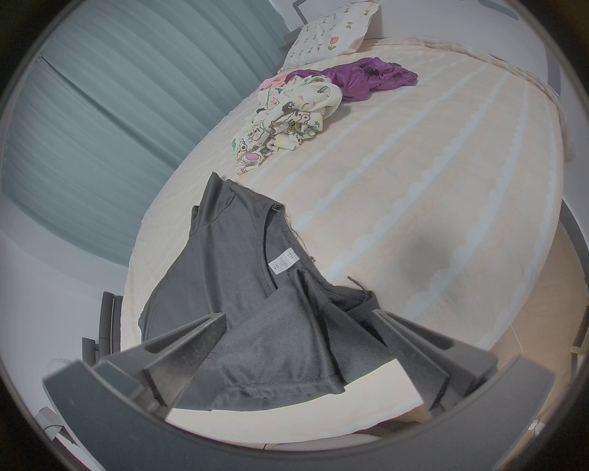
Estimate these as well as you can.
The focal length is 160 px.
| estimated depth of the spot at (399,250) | 5.3 inches |
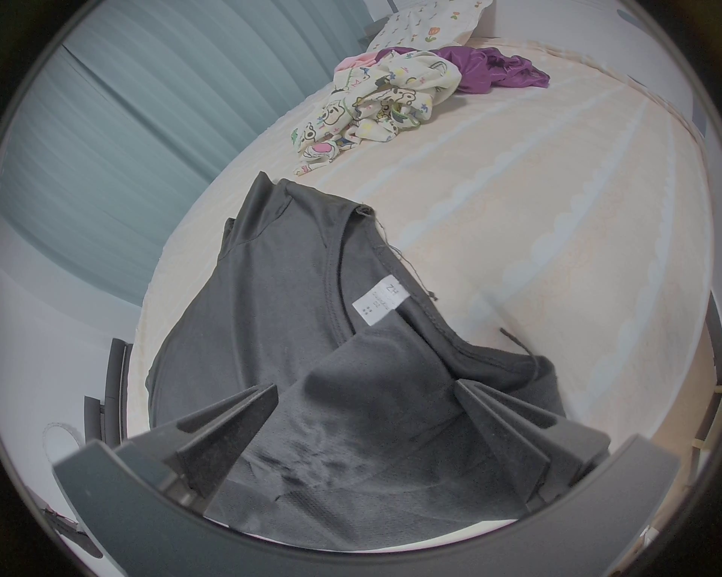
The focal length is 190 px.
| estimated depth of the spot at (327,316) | 5.6 inches |
